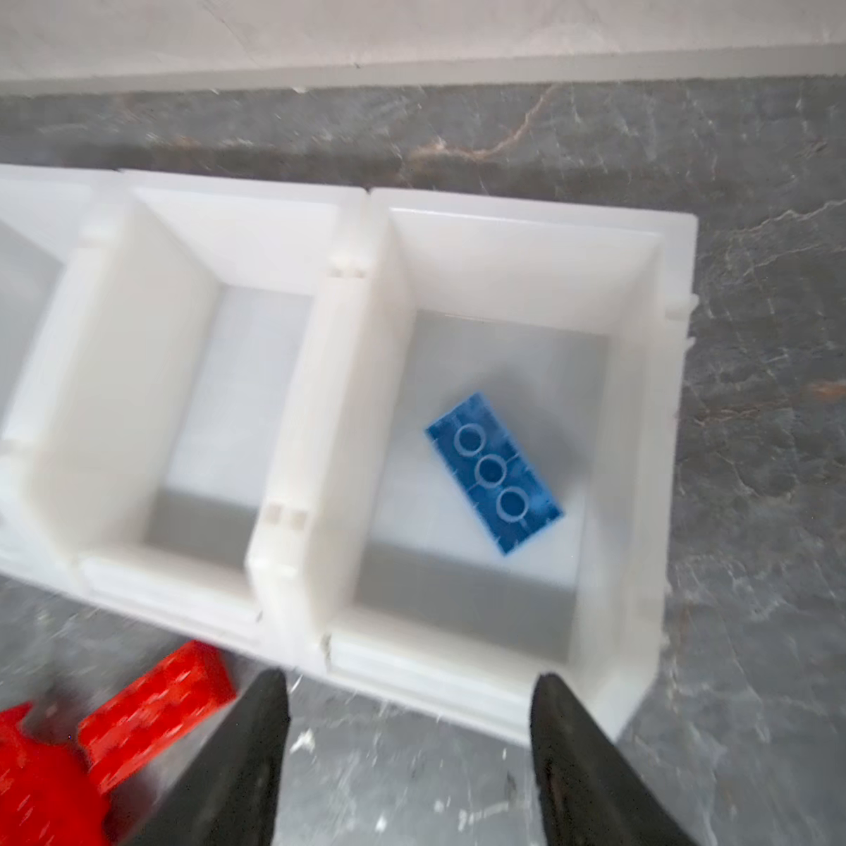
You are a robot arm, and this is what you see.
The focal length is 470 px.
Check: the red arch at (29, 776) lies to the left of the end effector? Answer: Yes
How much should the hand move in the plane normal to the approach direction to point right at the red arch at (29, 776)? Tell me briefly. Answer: Go 6.9 inches left and 5.8 inches down.
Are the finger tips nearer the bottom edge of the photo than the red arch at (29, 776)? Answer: No.
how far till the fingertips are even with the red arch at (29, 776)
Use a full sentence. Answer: Projected onto the approach axis, the distance from the fingertips to the red arch at (29, 776) comes to 2.6 inches.
